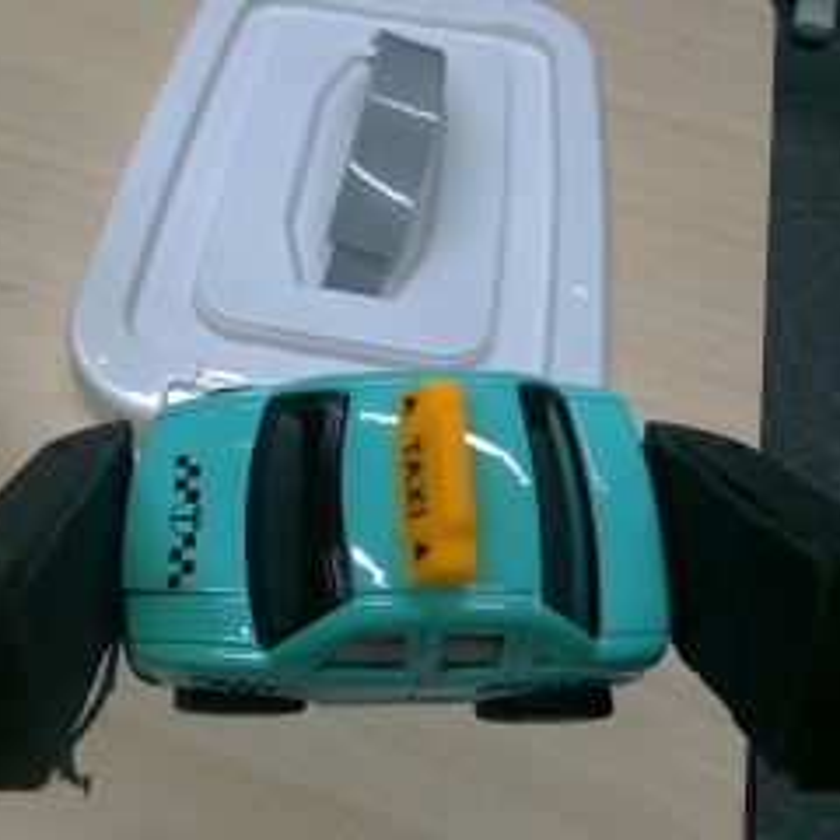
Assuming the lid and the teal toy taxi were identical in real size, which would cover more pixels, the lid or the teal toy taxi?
the teal toy taxi

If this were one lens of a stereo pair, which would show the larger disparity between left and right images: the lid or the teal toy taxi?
the teal toy taxi

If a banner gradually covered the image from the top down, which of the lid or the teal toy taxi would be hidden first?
the lid

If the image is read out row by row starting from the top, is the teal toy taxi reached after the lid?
yes

